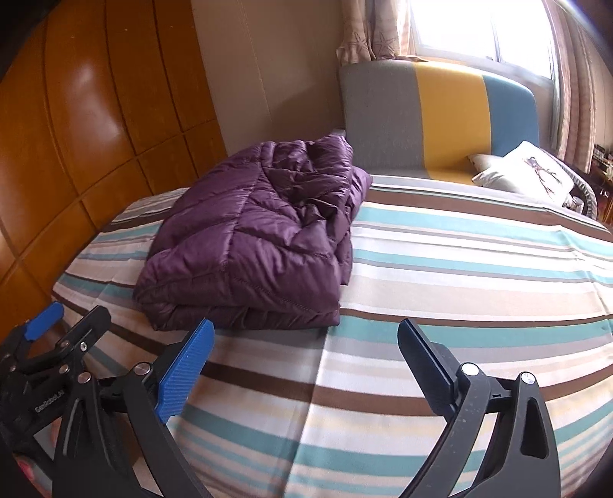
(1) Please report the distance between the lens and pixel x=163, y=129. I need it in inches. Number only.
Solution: 39.8
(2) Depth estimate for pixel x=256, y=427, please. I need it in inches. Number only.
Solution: 5.5
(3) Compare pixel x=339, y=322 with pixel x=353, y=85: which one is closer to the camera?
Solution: pixel x=339, y=322
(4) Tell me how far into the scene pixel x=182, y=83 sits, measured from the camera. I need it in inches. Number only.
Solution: 40.6
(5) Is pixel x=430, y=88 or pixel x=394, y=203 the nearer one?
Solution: pixel x=394, y=203
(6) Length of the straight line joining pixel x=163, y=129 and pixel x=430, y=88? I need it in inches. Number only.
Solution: 56.1
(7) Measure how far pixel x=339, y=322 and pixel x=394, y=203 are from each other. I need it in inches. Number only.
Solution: 9.5
